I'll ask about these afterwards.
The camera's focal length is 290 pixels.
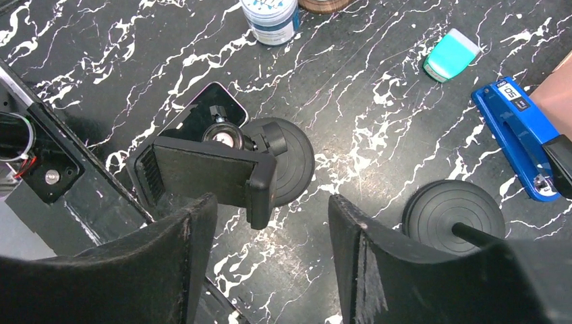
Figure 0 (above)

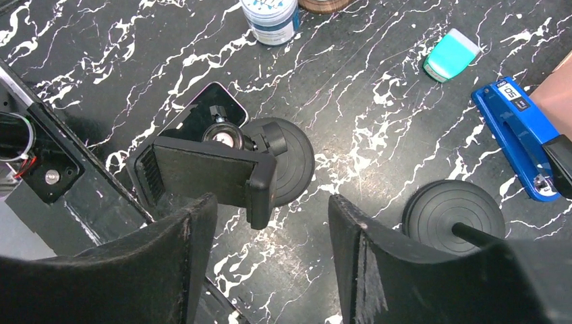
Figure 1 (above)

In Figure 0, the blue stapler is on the right.
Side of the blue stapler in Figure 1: right.
